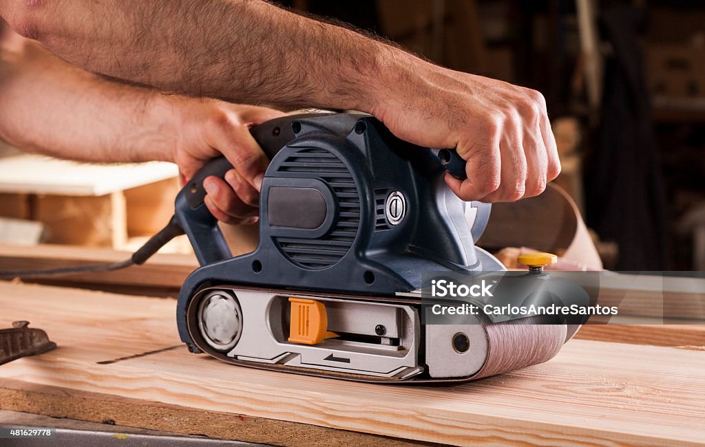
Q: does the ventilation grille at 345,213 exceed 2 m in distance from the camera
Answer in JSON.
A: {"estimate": false}
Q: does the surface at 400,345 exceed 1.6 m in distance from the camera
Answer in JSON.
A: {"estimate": false}
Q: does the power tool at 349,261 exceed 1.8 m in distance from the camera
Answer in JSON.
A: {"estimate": false}
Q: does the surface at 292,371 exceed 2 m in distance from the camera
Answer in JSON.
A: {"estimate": false}
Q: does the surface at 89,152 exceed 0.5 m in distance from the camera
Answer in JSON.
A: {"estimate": true}
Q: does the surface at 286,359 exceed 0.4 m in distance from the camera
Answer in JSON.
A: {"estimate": true}
